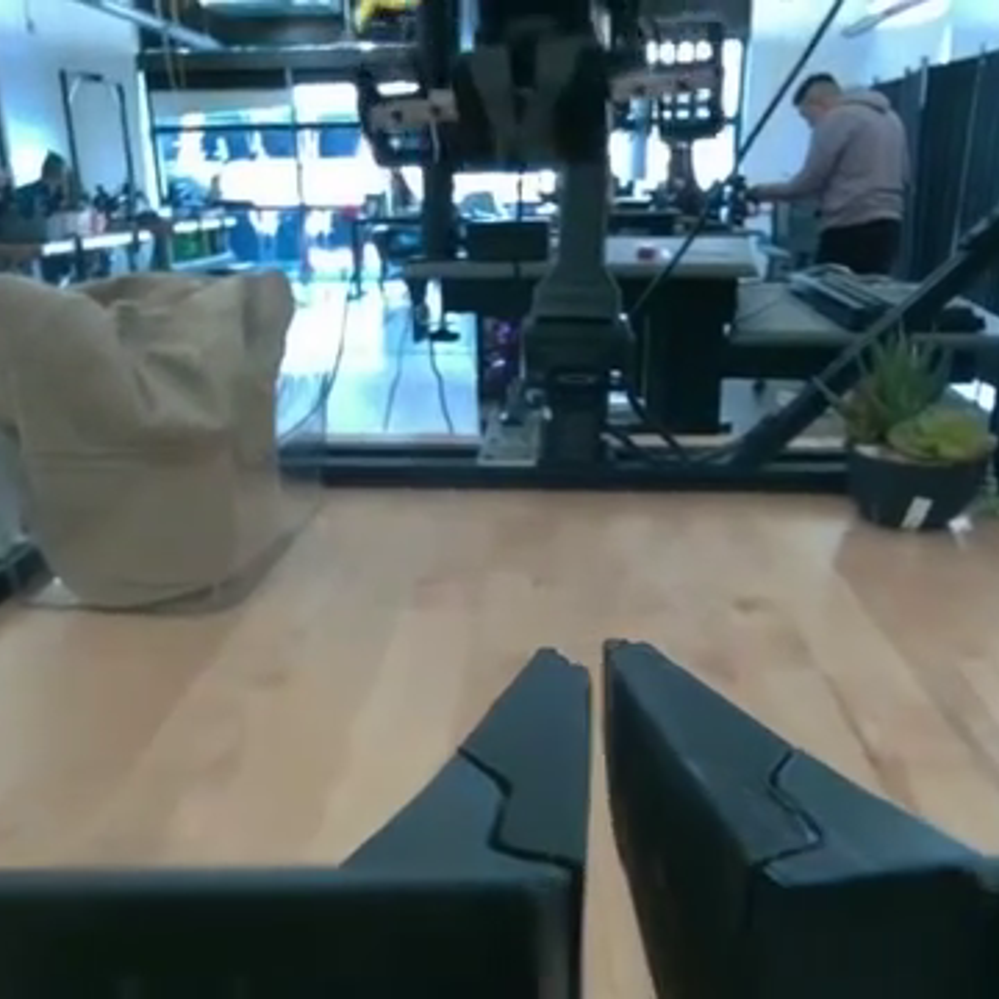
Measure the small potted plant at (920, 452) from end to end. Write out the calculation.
Real span ≈ 15.2 cm
Opposite edges: (905, 336), (931, 528)
Apparent span = √((931 − 905)² + (528 − 336)²) = 194 px
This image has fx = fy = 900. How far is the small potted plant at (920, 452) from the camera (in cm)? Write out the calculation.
Distance = focal length × real span ÷ apparent span = 900 × 15.2 ÷ 194 = 70.5 cm
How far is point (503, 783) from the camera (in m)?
0.069
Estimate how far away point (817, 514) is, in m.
0.699
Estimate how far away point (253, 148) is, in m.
4.391
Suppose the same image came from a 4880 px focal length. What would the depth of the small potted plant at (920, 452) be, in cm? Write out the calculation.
Distance = focal length × real span ÷ apparent span = 4880 × 15.2 ÷ 194 = 382.4 cm
